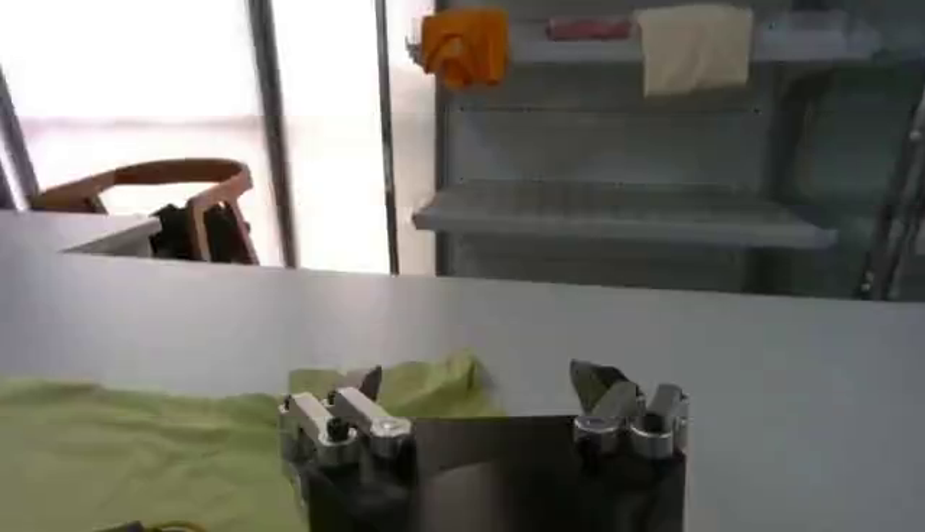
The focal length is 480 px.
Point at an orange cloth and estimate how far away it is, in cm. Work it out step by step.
Pixel: (464, 39)
Endpoints: (422, 48), (508, 48)
Size in pixels = 508 - 422 = 86 px
True size: about 17.9 cm
Depth = focal length * true size / size in pixels = 480 * 17.9 / 86 = 99.9 cm
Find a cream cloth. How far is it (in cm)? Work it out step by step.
Pixel: (695, 35)
Endpoints: (644, 53), (750, 43)
Size in pixels = sqrt((750 - 644)^2 + (53 - 43)^2) = 106 px
True size: about 19.5 cm
Depth = focal length * true size / size in pixels = 480 * 19.5 / 106 = 88.3 cm
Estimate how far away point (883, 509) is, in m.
0.258
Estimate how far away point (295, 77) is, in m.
1.697
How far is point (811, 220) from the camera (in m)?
1.096
